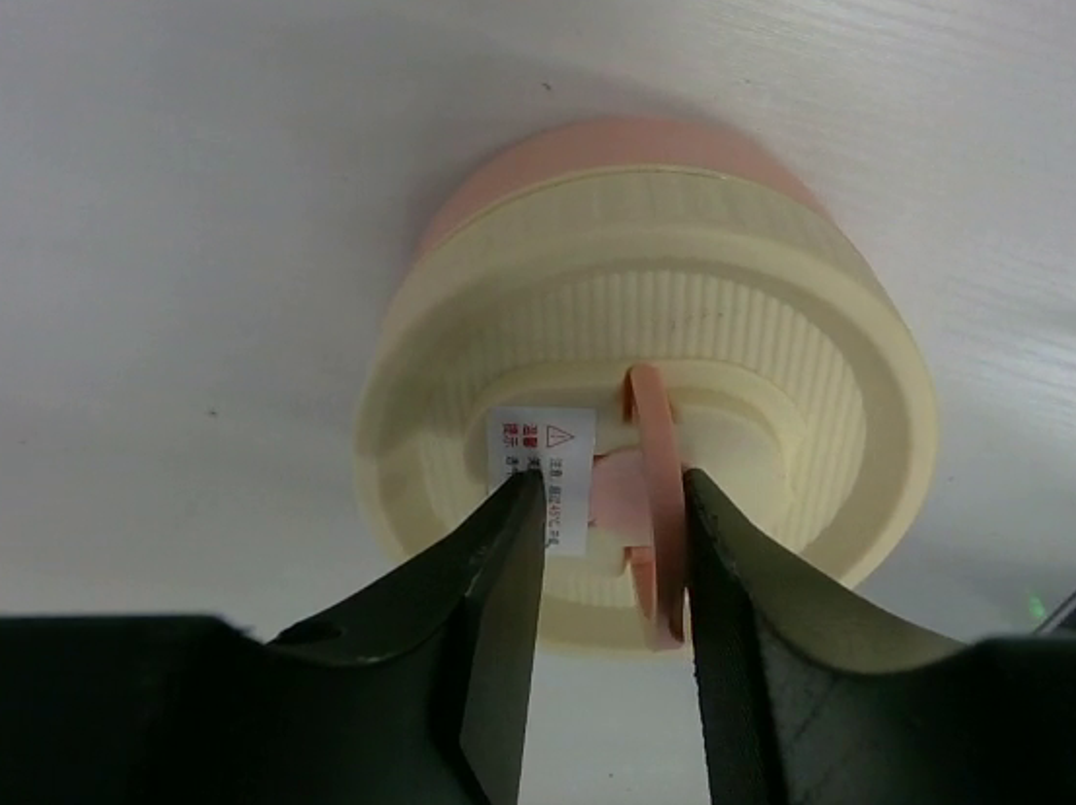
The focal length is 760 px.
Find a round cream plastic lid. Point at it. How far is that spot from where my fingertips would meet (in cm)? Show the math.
Where the fingertips would meet: at (608, 490), depth: about 14.9 cm
Round cream plastic lid: at (617, 244), depth: about 12.0 cm
Ahead = object depth - fingertip depth = 12.0 - 14.9 = -2.9 cm
Right of the fingertips: about 0.1 cm
Down from the fingertips: about -4.3 cm
Straight-line distance = sqrt(ahead^2 + right^2 + down^2) = sqrt((-2.9)^2 + 0.1^2 + (-4.3)^2) = 5.2 cm
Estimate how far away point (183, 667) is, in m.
0.033
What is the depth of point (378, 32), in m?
0.158
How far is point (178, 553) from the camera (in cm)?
25.3
